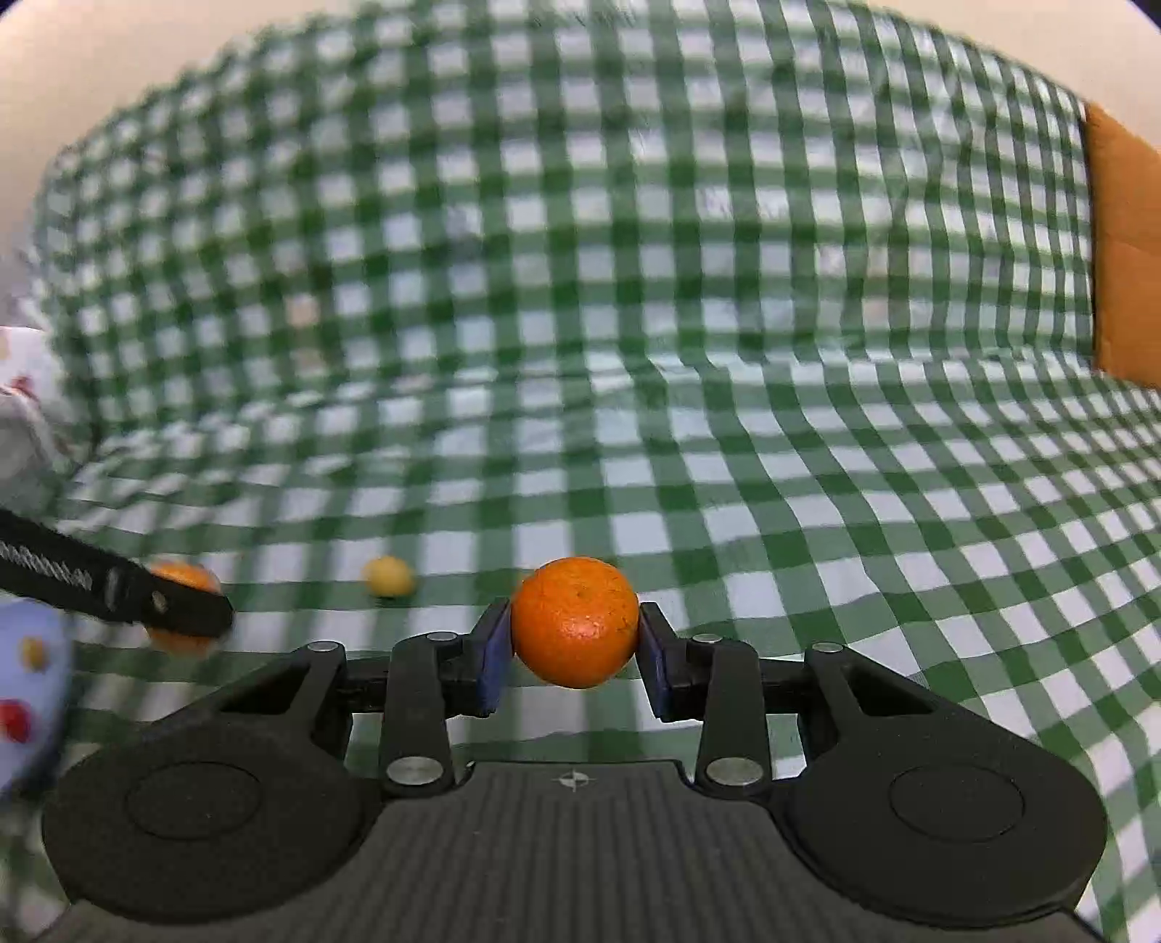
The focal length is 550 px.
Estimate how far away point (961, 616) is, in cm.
24.6
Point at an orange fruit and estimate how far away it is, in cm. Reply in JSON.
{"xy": [574, 614], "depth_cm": 11.6}
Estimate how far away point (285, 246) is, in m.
0.443
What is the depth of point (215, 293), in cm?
45.3
